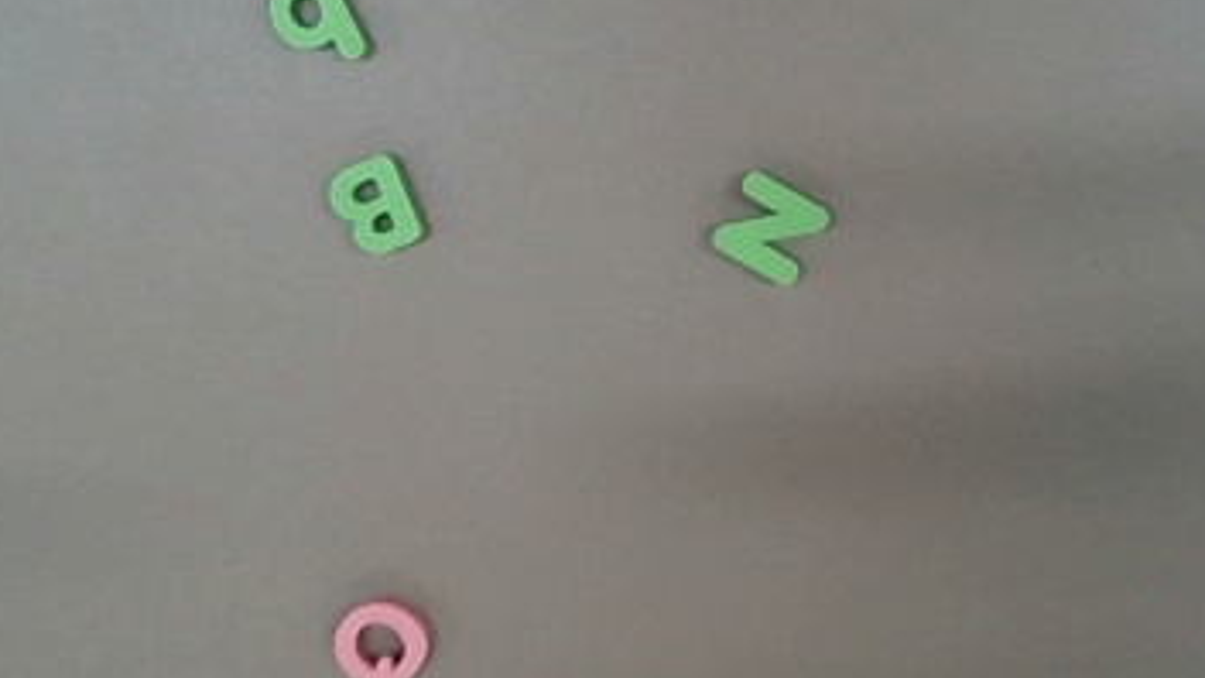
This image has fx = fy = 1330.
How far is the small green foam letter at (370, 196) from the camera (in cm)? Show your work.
True size ≈ 3.1 cm
Edge pixels: (357, 166), (395, 250)
Apparent size = sqrt((395 - 357)^2 + (250 - 166)^2) = 92 px
Distance = focal length * true size / apparent size = 1330 * 3.1 / 92 = 44.8 cm
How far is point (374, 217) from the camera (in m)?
0.448
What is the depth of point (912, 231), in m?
0.453
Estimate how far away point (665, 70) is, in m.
0.445
